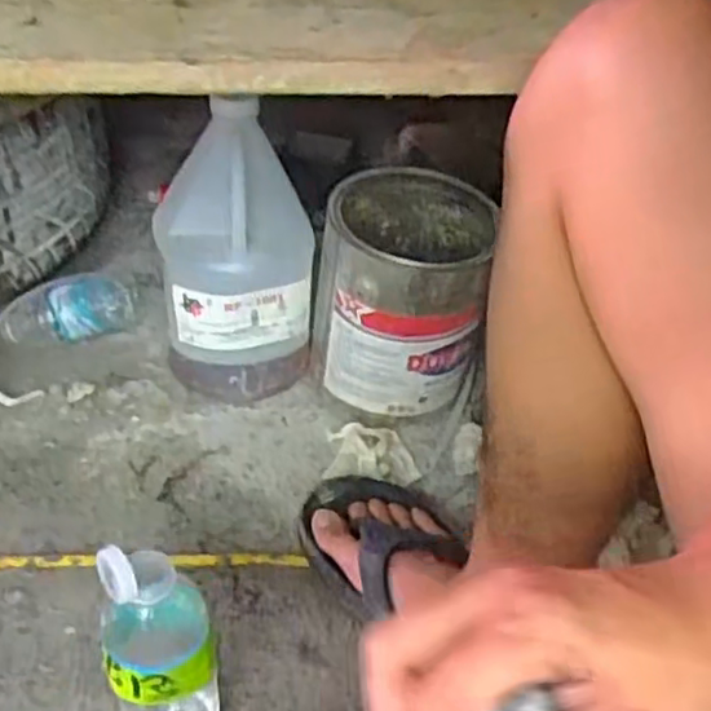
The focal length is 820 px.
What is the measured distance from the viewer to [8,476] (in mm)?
754

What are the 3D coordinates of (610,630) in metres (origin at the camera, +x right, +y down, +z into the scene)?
(0.075, 0.080, 0.233)

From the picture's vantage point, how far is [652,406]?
0.376 meters

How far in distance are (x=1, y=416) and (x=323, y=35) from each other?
53.9 centimetres

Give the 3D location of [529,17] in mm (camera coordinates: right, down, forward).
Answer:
(97, -187, 475)

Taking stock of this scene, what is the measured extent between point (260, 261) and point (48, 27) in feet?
1.076

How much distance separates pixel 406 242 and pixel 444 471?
245mm

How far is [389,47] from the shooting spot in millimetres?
439

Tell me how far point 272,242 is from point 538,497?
40.7 centimetres

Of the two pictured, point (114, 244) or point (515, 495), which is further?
point (114, 244)

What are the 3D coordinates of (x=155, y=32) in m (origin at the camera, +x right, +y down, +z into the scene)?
(-0.102, -0.163, 0.434)

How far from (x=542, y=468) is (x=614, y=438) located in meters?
0.041

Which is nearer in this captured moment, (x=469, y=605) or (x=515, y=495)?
(x=469, y=605)

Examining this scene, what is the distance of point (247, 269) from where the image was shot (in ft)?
2.431

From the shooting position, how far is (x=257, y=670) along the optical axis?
2.045 ft

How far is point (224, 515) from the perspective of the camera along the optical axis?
2.420 ft

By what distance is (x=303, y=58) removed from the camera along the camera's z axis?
0.424 meters

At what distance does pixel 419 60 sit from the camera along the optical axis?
0.430m

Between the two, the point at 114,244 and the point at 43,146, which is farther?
the point at 114,244

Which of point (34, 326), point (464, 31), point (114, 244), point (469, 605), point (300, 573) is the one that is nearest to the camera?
point (469, 605)

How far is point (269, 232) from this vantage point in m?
0.766

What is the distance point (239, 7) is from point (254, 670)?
1.521ft

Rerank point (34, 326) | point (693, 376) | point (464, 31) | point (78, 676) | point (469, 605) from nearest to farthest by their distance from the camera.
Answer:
point (469, 605), point (693, 376), point (464, 31), point (78, 676), point (34, 326)
